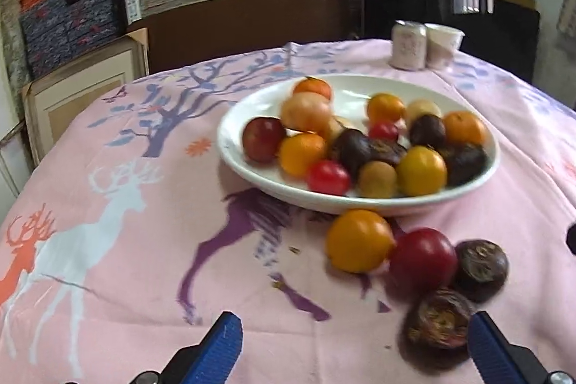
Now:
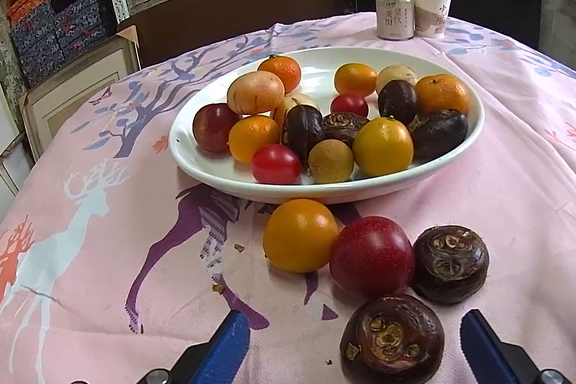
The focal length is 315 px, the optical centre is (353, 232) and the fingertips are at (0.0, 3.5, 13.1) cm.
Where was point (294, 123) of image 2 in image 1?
[346, 143]
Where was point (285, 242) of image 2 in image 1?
[350, 246]
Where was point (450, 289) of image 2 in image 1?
[481, 289]
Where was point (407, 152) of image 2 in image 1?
[442, 178]
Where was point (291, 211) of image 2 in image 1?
[353, 219]
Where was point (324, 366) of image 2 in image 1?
[383, 350]
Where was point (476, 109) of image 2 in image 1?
[493, 144]
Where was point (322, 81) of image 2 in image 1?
[354, 106]
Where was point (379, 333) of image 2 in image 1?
[435, 319]
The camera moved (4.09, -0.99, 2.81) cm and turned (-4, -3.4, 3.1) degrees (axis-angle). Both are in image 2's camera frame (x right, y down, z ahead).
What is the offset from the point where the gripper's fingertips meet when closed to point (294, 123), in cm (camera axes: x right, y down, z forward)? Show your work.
In image 1: (346, 143)
Lens distortion: small
Without the rotation = (346, 143) rotated by (4, 3.4, -3.1) degrees = (359, 119)
Parallax in x = 359 - 294 = 65 px
Pixels from centre = 359 - 353 = 6 px
Depth = (focal length * move right - pixels from centre * move ahead) / parallax = (315 * 4.09 - 6 * 2.81) / 65 = (1288.35 - 16.86) / 65 = 1271.49 / 65 = 19.6 cm
Right of the camera ≈ -3.9 cm
Down from the camera ≈ -7.2 cm
Offset = (right, down, depth) - fingertips = (-3.9, -7.2, 19.6) - (0.0, 3.5, 13.1) = (-3.9, -10.7, 6.5) cm
Between the fingers? no
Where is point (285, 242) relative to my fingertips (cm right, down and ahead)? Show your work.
In image 1: (350, 246)
Lens distortion: small
Without the rotation = (350, 246) rotated by (4, 3.4, -3.1) degrees = (369, 224)
Parallax in x = 369 - 285 = 84 px
Pixels from centre = 369 - 353 = 16 px
Depth = (focal length * move right - pixels from centre * move ahead) / parallax = (315 * 4.09 - 16 * 2.81) / 84 = (1288.35 - 44.96) / 84 = 1243.39 / 84 = 14.8 cm
Right of the camera = (x - centre x) * depth / focal length = (285 - 353) * 14.8 / 315 = -3.2 cm
Down from the camera = (y - centre y) * depth / focal length = (242 - 232) * 14.8 / 315 = 0.5 cm
Offset = (right, down, depth) - fingertips = (-3.2, 0.5, 14.8) - (0.0, 3.5, 13.1) = (-3.2, -3.0, 1.7) cm
Between the fingers? no
